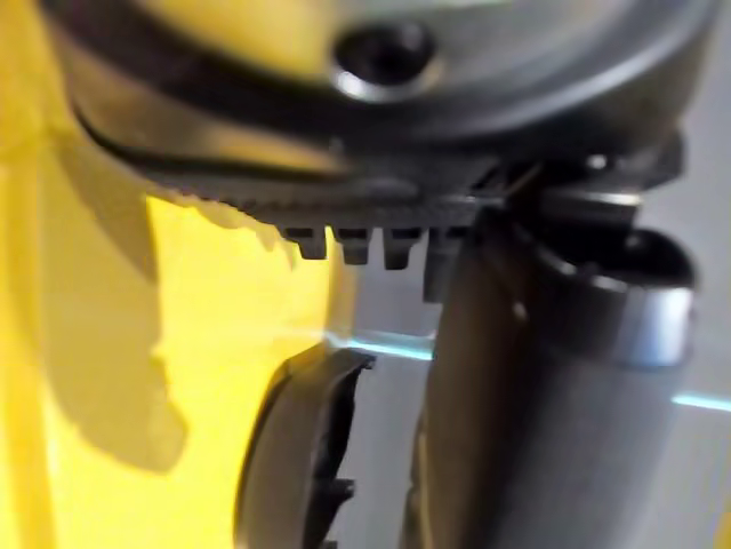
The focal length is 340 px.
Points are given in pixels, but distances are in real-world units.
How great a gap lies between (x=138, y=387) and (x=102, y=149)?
97 mm

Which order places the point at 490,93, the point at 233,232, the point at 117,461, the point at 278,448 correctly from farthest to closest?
the point at 278,448 > the point at 233,232 > the point at 117,461 > the point at 490,93

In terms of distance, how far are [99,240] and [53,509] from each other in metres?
0.082

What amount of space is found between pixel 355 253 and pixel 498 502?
0.325 feet

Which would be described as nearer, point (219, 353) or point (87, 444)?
point (87, 444)

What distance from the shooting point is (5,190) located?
79 mm

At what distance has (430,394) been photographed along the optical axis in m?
0.078

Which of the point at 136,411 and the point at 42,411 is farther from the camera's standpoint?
the point at 136,411

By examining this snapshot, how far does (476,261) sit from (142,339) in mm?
121

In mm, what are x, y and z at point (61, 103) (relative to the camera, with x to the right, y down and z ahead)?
(-79, -47, 82)

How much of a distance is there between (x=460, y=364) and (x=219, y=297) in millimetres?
127

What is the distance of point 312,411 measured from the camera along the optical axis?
202mm

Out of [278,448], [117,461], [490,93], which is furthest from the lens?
[278,448]

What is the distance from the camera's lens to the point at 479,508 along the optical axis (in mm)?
61

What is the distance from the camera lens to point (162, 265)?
4.84 inches

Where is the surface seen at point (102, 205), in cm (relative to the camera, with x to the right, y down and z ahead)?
(-8.1, -2.6, 9.8)

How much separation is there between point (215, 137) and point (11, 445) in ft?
0.340

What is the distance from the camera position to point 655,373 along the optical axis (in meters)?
0.049

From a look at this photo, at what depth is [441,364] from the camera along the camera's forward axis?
7.4 centimetres

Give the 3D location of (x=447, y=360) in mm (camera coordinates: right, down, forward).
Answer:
(14, 14, 72)

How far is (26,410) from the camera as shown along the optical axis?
0.091m

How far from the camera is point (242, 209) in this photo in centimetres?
8.0

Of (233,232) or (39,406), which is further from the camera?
(233,232)
